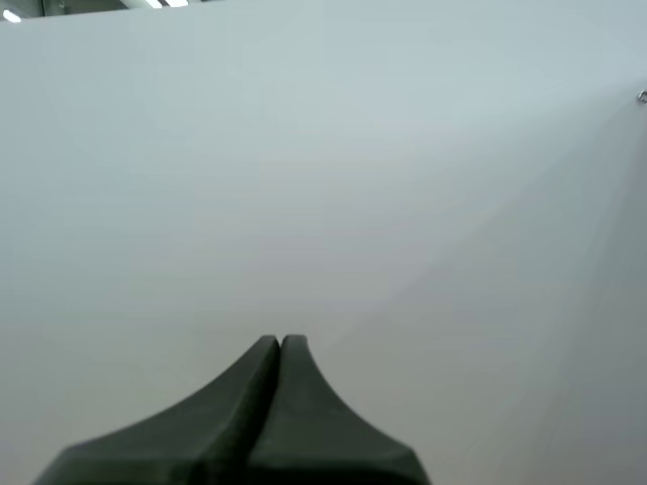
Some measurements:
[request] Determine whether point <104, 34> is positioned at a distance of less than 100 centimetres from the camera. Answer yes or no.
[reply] Yes.
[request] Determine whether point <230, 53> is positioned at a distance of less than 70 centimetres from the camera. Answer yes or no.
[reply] Yes.
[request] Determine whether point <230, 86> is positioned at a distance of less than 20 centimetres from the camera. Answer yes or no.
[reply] No.
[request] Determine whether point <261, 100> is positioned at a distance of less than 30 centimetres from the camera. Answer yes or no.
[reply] No.
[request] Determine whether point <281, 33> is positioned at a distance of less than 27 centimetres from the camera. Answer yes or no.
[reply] No.
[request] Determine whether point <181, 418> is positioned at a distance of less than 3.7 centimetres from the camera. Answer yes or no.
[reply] No.
